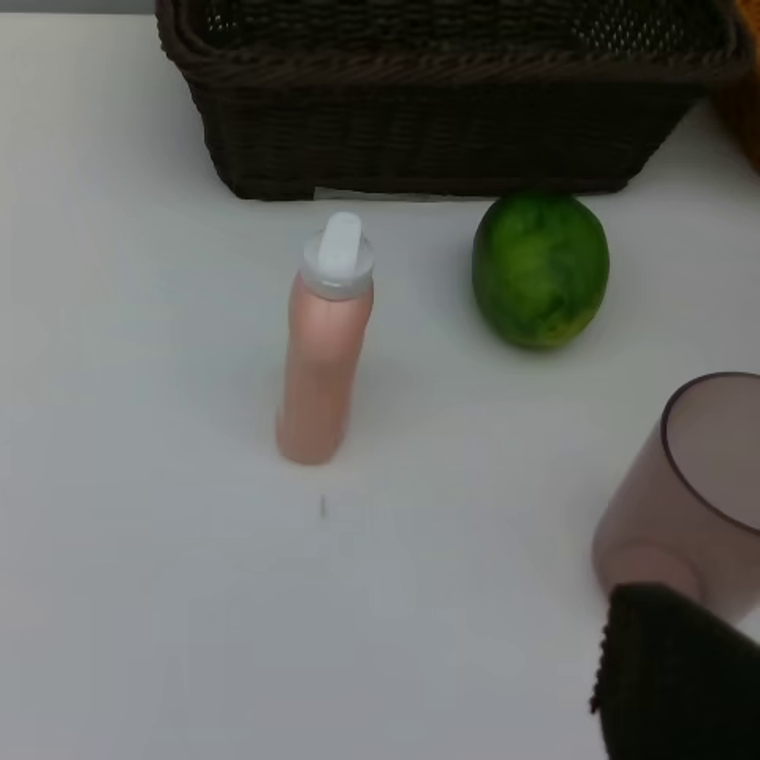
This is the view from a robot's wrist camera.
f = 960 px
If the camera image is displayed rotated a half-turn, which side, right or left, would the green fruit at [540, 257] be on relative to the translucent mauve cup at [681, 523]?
right

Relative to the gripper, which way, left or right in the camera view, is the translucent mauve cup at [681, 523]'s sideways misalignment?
right

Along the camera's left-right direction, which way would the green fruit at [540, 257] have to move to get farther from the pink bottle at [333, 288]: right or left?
right

